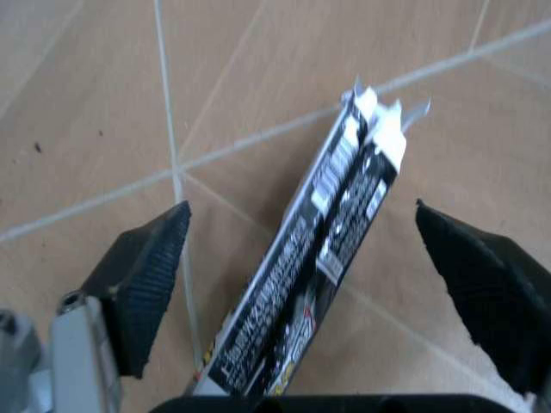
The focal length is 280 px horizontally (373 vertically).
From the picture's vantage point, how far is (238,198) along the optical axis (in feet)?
0.604

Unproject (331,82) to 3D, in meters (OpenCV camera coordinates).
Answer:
(0.042, -0.069, 0.199)

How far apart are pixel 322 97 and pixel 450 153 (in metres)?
0.088

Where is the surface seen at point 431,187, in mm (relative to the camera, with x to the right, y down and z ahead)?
(99, -11, 173)

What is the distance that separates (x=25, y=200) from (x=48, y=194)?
0.058ft

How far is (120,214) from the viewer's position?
0.190m

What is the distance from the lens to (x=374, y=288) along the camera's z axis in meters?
0.161

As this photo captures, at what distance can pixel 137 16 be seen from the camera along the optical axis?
235 millimetres

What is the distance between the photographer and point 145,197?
0.191 m

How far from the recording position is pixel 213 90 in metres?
0.208

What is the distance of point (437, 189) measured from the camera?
172mm

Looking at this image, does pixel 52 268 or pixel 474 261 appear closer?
pixel 474 261

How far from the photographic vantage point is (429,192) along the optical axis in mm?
172

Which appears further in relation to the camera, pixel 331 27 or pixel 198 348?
pixel 331 27

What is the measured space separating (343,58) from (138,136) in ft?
0.515

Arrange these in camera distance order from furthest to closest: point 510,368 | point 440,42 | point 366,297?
point 440,42 > point 366,297 > point 510,368

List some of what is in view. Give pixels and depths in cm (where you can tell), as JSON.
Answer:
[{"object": "long silvery wrapper", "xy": [323, 249]}, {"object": "floor", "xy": [87, 103], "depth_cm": 21.7}]

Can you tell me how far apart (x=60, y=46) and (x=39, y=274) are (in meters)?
0.150
